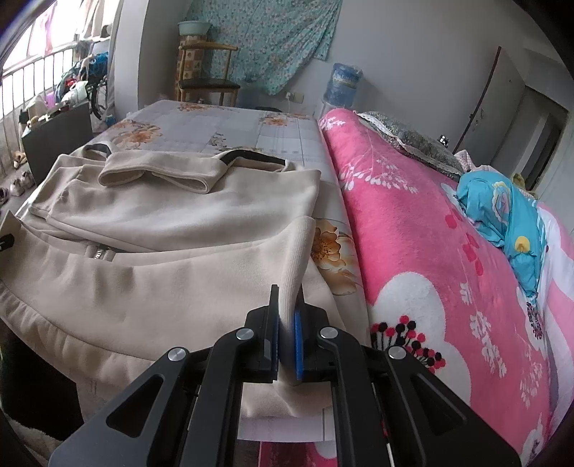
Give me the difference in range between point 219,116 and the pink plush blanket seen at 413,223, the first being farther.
8.7 inches

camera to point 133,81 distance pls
42.2 inches

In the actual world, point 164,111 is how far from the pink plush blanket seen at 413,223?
28.0 inches

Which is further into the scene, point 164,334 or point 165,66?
Point 165,66

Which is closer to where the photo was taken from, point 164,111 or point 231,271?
Point 231,271

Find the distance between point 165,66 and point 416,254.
84.9 inches

